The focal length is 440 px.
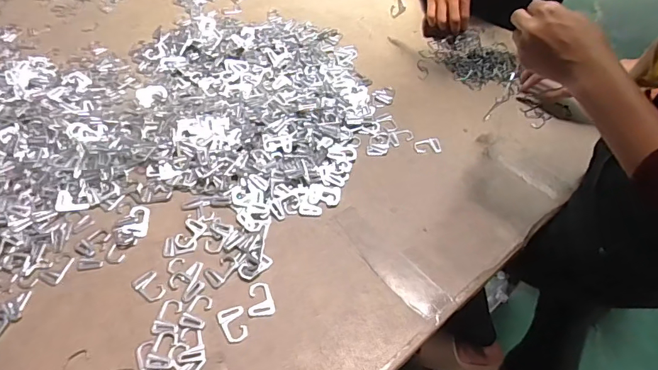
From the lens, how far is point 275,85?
0.762m

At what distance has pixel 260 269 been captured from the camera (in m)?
0.541

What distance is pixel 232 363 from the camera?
473 millimetres

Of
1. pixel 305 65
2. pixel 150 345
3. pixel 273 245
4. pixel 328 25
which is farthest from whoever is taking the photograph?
pixel 328 25

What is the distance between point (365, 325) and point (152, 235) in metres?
0.301

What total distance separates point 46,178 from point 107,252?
6.42 inches

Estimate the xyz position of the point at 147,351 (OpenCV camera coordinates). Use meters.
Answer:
(-0.201, 0.184, 0.482)

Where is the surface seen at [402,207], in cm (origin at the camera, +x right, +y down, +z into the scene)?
(10.4, 3.1, 61.0)

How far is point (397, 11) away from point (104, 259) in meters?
0.644

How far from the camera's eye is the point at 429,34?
2.820 feet

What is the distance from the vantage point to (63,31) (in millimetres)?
884

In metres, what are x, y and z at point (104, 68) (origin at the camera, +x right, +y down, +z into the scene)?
(-0.413, -0.215, 0.800)

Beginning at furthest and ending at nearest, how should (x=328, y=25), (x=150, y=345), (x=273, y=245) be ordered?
(x=328, y=25) → (x=273, y=245) → (x=150, y=345)

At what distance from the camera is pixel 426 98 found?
755 mm

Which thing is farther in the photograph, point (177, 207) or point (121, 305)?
point (177, 207)

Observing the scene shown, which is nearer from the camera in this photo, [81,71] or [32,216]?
[32,216]

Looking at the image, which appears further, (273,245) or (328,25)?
(328,25)

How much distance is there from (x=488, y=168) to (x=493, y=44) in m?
0.308

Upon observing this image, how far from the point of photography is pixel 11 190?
0.608m

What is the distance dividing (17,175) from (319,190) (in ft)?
1.427

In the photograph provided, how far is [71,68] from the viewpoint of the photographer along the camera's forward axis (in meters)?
0.795

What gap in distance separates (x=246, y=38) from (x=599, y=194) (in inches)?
25.36

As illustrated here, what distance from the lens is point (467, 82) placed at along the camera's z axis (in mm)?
777
